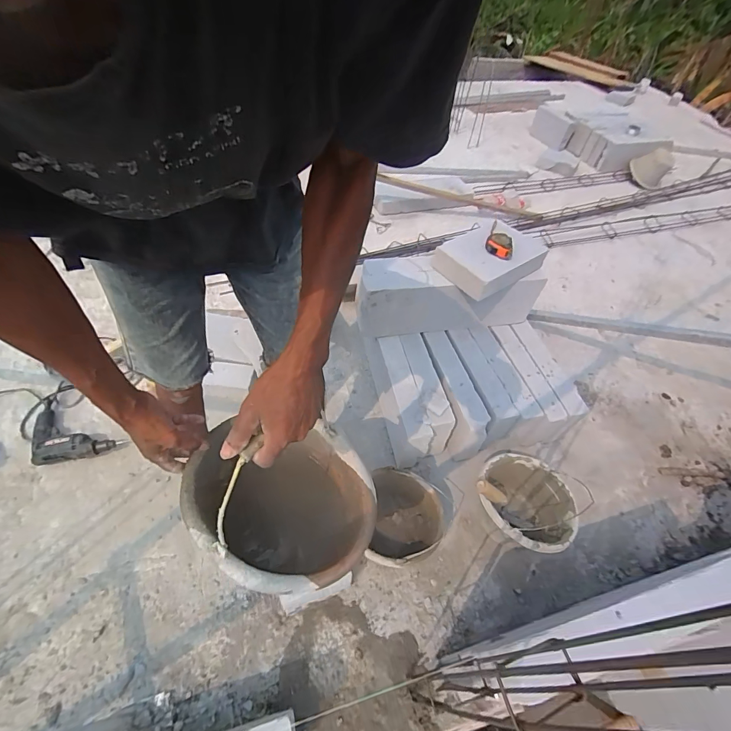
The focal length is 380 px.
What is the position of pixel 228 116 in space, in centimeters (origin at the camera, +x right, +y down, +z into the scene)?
(-8.8, -15.9, 24.3)

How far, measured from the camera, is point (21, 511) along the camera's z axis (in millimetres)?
1076

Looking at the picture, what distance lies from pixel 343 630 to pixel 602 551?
2.688 ft

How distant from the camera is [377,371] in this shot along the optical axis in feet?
4.408

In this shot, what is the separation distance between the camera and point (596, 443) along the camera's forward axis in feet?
4.760

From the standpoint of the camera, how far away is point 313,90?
239 millimetres

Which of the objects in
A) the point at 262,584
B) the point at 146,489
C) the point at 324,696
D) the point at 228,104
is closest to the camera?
the point at 228,104

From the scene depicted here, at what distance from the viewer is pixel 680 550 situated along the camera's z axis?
119.5 cm

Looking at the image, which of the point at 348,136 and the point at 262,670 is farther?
the point at 262,670

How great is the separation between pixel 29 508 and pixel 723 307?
10.088 feet

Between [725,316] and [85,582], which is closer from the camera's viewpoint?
[85,582]

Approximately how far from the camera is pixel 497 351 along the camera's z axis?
131.7 cm

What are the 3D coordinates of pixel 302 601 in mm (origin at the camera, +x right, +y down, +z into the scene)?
(-153, 572, 919)

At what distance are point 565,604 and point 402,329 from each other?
35.90 inches

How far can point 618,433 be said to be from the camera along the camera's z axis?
1.432 metres

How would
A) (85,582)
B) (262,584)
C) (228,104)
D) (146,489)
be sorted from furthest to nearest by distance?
(146,489)
(85,582)
(262,584)
(228,104)

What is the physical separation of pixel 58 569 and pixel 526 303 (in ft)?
5.259

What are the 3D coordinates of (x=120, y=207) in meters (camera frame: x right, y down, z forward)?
(-0.196, -0.126, 0.303)

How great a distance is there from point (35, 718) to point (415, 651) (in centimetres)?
84.2

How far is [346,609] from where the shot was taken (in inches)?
38.07

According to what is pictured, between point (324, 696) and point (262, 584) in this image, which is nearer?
point (262, 584)

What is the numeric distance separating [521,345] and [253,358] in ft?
3.107

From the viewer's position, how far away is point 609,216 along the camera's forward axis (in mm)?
2391
